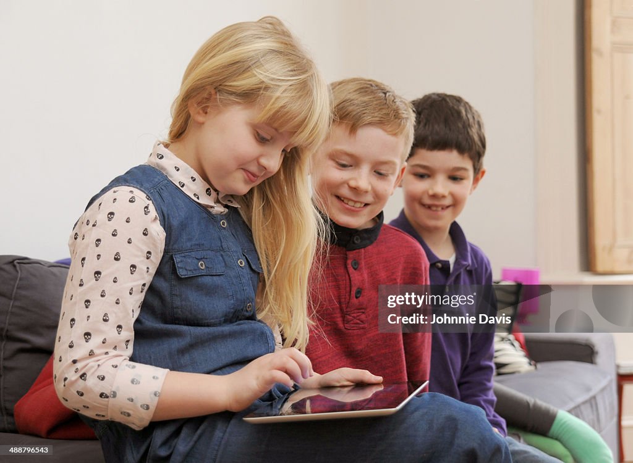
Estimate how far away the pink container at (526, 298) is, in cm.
362.7
